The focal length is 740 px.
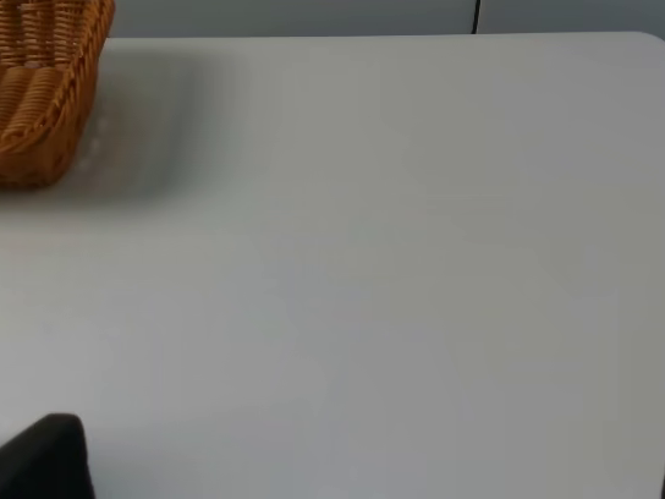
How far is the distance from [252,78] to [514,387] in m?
0.339

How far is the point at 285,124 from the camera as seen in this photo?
0.575m

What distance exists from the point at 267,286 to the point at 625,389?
0.218 metres

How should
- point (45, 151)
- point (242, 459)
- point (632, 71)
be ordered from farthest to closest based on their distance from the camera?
point (632, 71), point (45, 151), point (242, 459)

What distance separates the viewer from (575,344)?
1.433 ft

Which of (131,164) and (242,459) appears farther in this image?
(131,164)

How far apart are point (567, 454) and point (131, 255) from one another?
0.290 meters

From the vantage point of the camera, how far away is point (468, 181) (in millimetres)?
531

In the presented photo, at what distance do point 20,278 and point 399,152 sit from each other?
27.2 centimetres

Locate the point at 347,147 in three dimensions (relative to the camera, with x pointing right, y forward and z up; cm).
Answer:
(1.1, 55.7, 7.7)

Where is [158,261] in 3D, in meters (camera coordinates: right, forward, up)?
(-0.112, 0.483, -0.007)

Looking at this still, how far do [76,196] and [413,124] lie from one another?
0.828 ft

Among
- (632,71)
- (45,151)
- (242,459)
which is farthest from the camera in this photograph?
(632,71)

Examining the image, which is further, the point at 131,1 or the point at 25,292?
the point at 131,1

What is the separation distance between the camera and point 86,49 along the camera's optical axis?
541mm

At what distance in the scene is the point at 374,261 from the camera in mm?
481

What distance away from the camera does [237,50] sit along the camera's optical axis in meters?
0.647

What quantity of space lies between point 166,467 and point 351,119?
303 millimetres

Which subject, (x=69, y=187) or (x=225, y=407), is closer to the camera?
(x=225, y=407)

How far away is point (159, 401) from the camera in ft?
1.357

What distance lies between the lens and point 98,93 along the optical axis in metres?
0.602

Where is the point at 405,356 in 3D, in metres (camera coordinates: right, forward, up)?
(0.042, 0.432, -0.062)

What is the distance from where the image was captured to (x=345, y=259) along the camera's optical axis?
48.2cm
